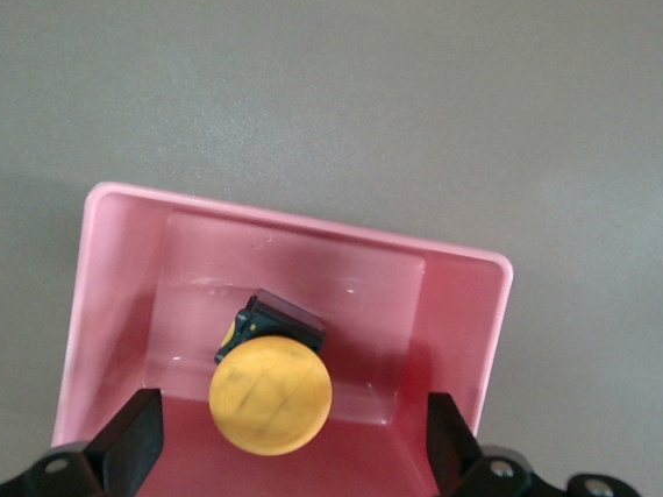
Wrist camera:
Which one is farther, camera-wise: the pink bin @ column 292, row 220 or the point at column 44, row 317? the point at column 44, row 317
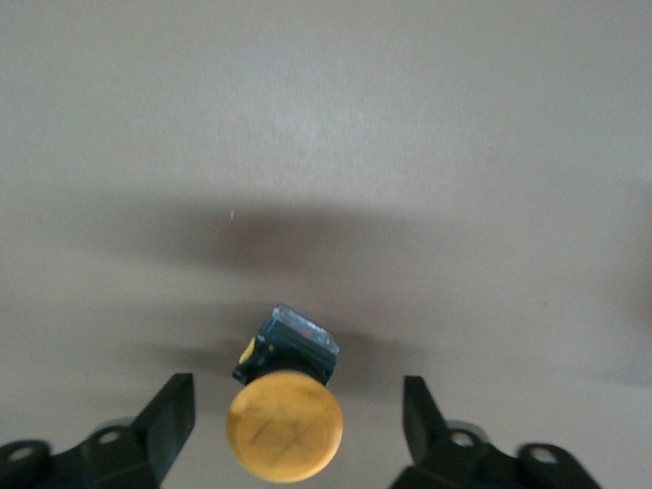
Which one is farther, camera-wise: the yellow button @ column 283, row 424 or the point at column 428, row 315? the point at column 428, row 315
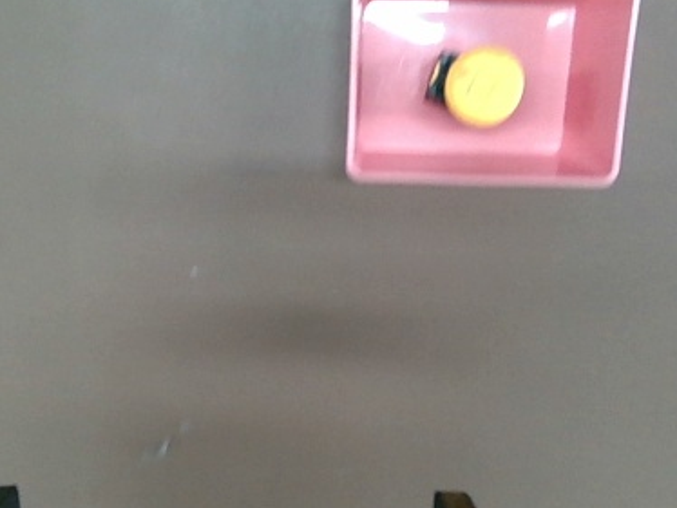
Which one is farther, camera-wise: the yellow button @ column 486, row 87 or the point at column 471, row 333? the point at column 471, row 333
